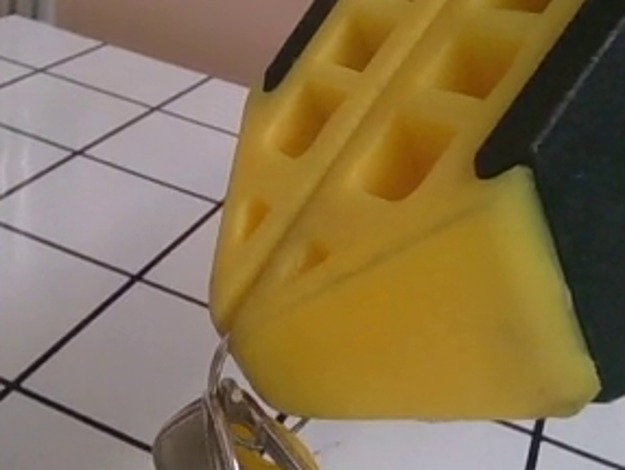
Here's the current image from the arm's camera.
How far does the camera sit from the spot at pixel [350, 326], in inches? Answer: About 4 inches
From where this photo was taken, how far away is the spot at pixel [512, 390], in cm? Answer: About 10 centimeters
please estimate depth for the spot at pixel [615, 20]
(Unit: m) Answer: About 0.08 meters
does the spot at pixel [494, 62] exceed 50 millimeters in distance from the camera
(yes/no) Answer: Yes
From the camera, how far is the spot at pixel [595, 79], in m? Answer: About 0.08 meters
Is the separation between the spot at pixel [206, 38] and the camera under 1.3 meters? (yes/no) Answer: Yes
